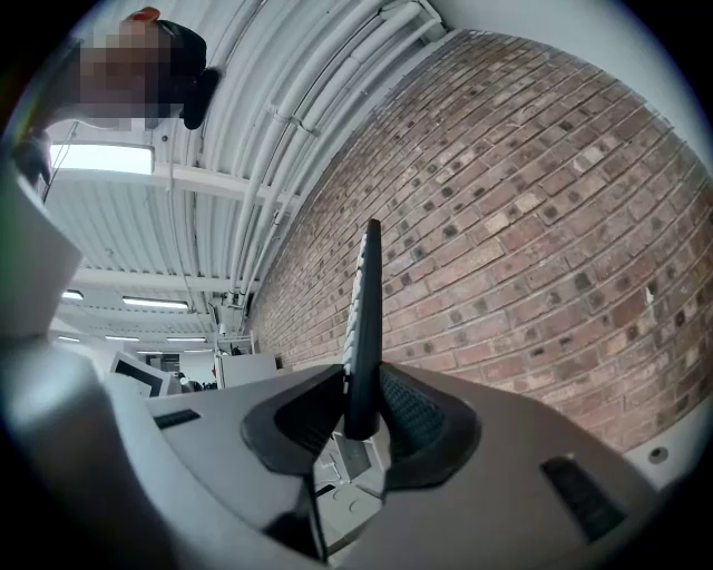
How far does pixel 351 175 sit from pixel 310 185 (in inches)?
19.55

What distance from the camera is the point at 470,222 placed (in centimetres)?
40.6

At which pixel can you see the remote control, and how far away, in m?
(364, 313), 0.117 m

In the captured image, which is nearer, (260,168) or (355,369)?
(355,369)

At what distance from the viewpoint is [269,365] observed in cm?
133.0

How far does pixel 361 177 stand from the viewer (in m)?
0.755

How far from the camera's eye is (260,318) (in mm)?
2210

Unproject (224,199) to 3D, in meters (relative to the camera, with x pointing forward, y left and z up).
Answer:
(1.264, 1.303, 0.817)

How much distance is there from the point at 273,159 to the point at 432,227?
4.199 feet

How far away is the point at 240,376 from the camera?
3.693ft

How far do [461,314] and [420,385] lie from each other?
1.380 ft

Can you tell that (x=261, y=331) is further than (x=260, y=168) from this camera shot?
Yes

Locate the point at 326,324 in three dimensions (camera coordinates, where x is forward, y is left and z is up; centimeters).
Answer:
(89.3, 17.9, -21.7)

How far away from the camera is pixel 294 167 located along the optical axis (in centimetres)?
98.5

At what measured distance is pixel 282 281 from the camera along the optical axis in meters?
1.481

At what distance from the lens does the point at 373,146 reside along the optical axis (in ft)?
2.313

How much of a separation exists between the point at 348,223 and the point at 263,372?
141.3 centimetres

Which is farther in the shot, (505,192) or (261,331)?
(261,331)
